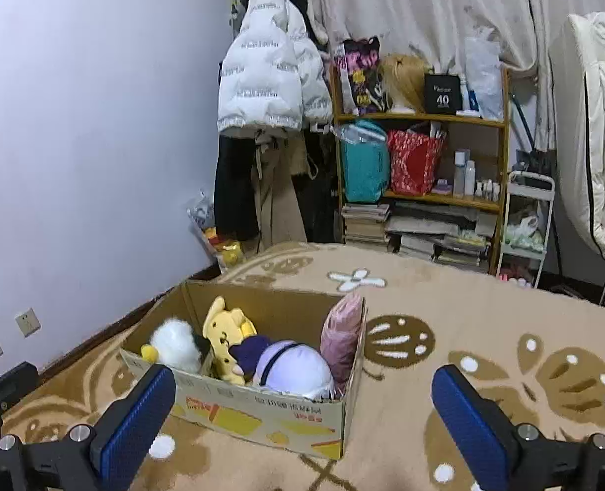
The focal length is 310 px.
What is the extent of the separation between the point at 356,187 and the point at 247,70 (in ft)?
2.062

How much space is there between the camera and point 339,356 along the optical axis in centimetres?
27.2

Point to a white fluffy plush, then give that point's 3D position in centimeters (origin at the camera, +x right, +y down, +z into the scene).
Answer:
(175, 341), at (-12.5, 9.1, 27.0)

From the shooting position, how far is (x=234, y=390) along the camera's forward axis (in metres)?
0.233

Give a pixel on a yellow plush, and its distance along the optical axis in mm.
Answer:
[226, 332], 351 mm

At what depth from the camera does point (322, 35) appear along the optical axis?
1183 mm

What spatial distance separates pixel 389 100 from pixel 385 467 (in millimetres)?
1268

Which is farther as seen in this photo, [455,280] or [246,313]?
[455,280]

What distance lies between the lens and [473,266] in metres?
1.145

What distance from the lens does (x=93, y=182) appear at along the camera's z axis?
97.1cm

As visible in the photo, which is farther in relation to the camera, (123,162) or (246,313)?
(123,162)

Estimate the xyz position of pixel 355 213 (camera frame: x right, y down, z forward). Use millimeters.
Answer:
(224, -136, 1277)

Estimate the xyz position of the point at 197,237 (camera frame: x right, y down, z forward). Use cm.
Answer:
(-50.5, -4.8, 142.9)

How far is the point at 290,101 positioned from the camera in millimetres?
973

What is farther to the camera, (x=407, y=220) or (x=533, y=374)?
(x=407, y=220)

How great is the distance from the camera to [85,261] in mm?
985

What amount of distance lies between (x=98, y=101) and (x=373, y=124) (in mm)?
1102

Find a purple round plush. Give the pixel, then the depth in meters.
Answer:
[295, 370], 0.237 meters

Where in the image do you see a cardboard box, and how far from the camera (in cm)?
(255, 414), 24.5 cm

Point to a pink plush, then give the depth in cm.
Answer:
[342, 334], 26.3 cm

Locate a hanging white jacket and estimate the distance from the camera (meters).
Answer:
(275,79), 0.944 meters

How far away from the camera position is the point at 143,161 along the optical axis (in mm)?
1138

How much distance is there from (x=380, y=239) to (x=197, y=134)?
96.4 cm
